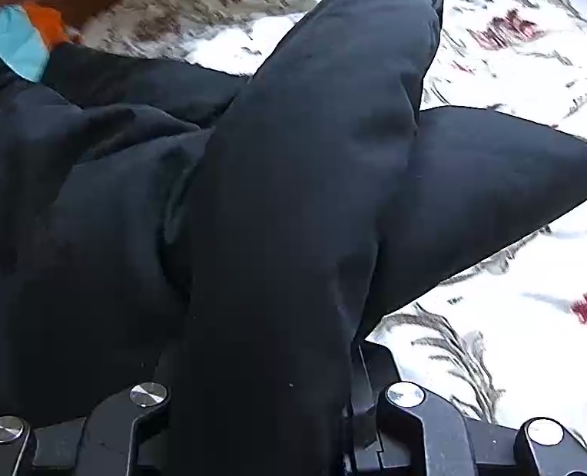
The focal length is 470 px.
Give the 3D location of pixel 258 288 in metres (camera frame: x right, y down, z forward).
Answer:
(-0.006, 0.009, 0.084)

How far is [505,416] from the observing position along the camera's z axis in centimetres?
19.0

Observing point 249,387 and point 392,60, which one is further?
point 392,60

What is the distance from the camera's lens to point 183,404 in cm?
8.0

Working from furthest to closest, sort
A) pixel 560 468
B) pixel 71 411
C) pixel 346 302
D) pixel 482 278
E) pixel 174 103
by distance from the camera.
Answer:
1. pixel 482 278
2. pixel 174 103
3. pixel 71 411
4. pixel 346 302
5. pixel 560 468

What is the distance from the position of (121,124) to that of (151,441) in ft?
0.481

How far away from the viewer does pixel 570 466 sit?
5.9 cm

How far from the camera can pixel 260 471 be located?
73 millimetres

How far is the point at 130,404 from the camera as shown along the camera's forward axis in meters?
0.079

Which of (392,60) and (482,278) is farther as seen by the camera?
(482,278)

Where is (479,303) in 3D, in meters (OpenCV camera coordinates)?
(0.101, 0.037, 0.243)

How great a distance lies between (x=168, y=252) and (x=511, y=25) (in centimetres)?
74.4

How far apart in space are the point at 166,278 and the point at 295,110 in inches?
2.68

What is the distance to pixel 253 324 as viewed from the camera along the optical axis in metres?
0.082

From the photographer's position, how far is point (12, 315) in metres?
0.137

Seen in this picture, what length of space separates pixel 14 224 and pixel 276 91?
0.123m

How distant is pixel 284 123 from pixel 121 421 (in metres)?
0.066

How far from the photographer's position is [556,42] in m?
0.457

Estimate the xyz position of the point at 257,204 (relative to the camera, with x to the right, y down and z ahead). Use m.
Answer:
(-0.007, -0.006, 0.090)

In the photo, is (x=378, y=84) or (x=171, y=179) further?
(x=171, y=179)

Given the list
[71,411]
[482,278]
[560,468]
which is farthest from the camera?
[482,278]

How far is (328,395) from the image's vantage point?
0.254 ft

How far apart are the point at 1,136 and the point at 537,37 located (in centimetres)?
73.5
